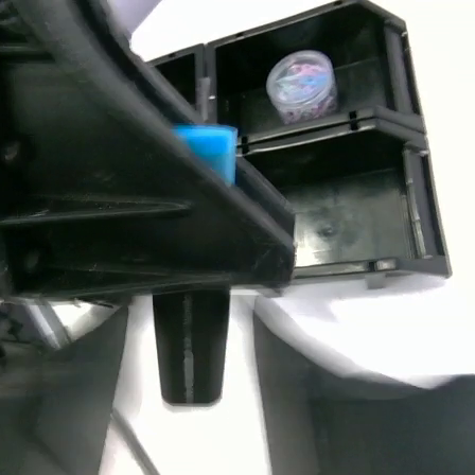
Input: Sideways distance, fingertips to the blue highlighter at (212,143)? Use inches.
Output: right by 0.3 in
Input: What's the approach-axis offset to the blue highlighter at (212,143) from the fingertips? Use inches.
Output: approx. 0.4 in
